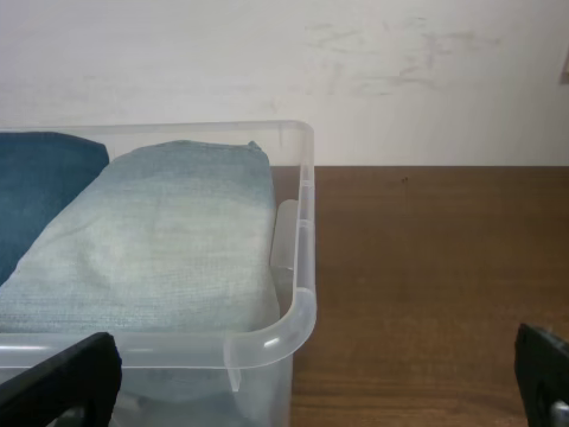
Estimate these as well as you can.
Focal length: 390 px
- I'm trying to tell which is farther from the camera, point (113, 212) or the pale wall @ (282, 71). Answer in a sentence.
- The more distant is the pale wall @ (282, 71).
- The pale wall @ (282, 71) to point (270, 320), how far? Tell me briefly.
- roughly 44.4cm
- Can you tell how far point (255, 116) is from the camera? Answer in a sentence.
- I'd say 60.6cm.
- So how much further back is point (358, 298) than point (147, 278), then? Tell me briefly.
- Close to 11.7cm.
- Which is further off, point (58, 108) or point (270, 320)? Tell me briefly.
- Point (58, 108).
- distance from camera to point (532, 170)? Tell me briefly.
- Approximately 58.8cm.
